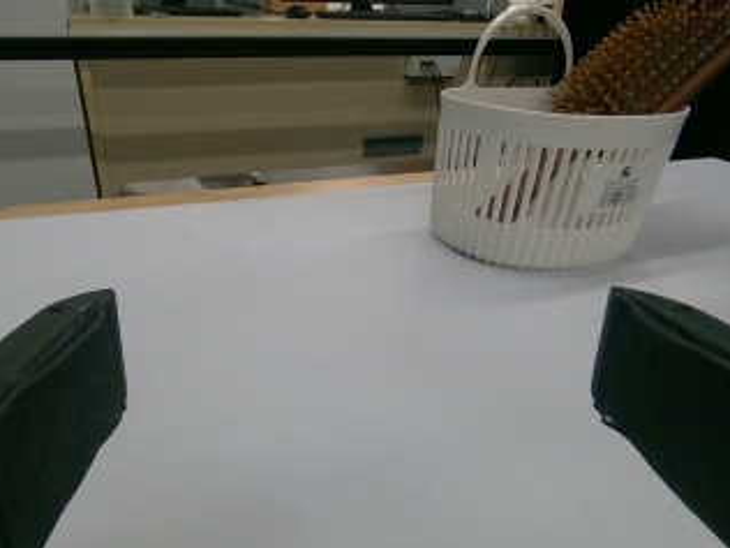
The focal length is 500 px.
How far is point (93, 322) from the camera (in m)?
0.079
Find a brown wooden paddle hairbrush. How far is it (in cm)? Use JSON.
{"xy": [682, 40], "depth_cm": 33.4}
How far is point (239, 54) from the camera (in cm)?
106.2
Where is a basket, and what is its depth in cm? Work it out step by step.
Pixel: (546, 174)
Opposite edges: (441, 104), (652, 192)
Size in pixels = √((652 - 441)² + (192 - 104)²) = 229 px
Real size ≈ 14.5 cm
Distance = focal length × real size / size in pixels = 500 × 14.5 / 229 = 31.7 cm
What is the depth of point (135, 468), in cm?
18.7
